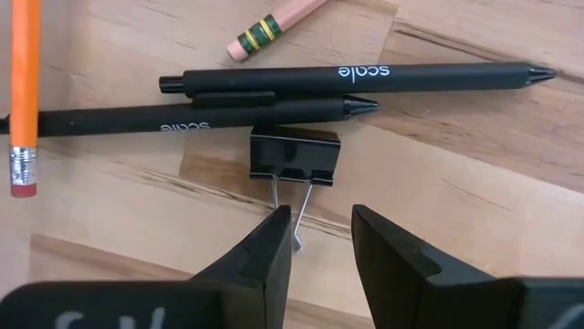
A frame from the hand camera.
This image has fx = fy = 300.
Which of the two, the pencil at column 25, row 45 or the binder clip at column 293, row 152, is closer to the fingers of the gripper?
The binder clip
Check the distance from my fingertips to the pink eraser at column 235, row 50. Use centimeters.
6.8 cm
